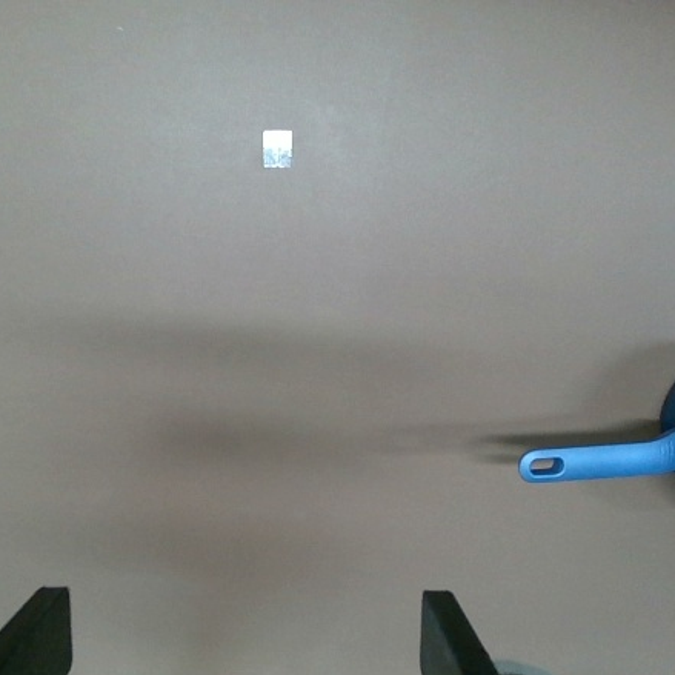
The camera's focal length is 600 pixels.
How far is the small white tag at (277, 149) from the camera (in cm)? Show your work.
True size ≈ 3.2 cm
Opposite edges: (277, 129), (277, 168)
Size in the image = 168 - 129 = 39 px
Depth = focal length × true size / size in the image = 600 × 3.2 / 39 = 49.2 cm
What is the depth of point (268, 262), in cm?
53.5
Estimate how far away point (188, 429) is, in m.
0.574
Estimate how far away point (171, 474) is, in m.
0.585
